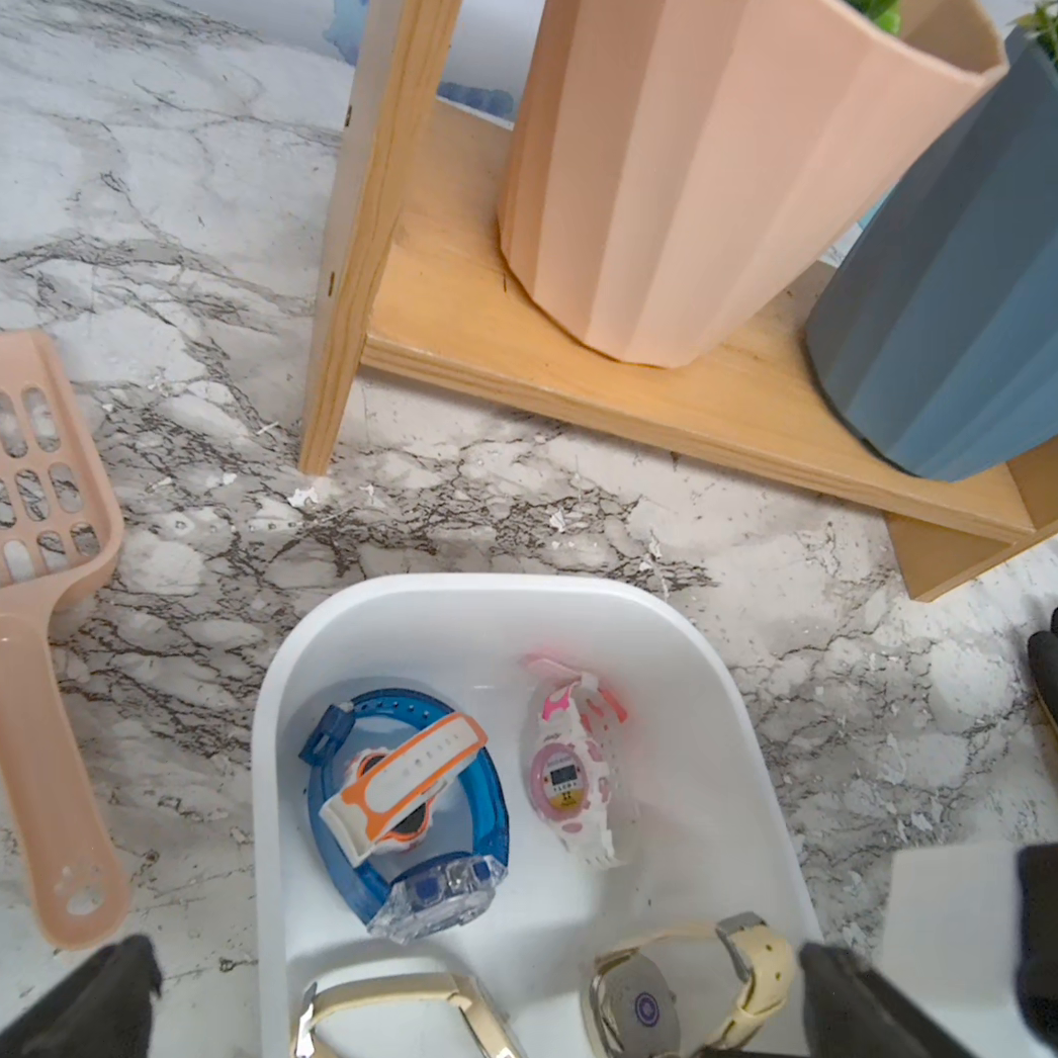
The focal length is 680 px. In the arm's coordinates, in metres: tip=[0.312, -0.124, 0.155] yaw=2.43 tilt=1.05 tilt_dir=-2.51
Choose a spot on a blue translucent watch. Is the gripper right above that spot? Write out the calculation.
Blue translucent watch: at (438, 894)
Going straight down, the gripper lands at: (313, 1004)
Gap right in the picture ≈ 0.030 m
Gap up in the picture ≈ 0.025 m
Picture right, in the arm's axes = (cos(yaw), sin(yaw)) = (cos(2.43), sin(2.43)) = (-0.757, 0.653)
Picture up, in the arm's axes = (-sin(yaw), cos(yaw)) = (-0.653, -0.757)
Move = gap right × picture right + gap up × picture up = 0.030 × (-0.757, 0.653) + 0.025 × (-0.653, -0.757) = (-0.039, 0.001) m
Goal = tip + move = (0.312, -0.124) + (-0.039, 0.001) = (0.273, -0.123) m
Length of the move = √((-0.039)² + 0.001²) = 0.039 m
Lined up (within 0.02 m)? 0.039 ≥ 0.02, so no
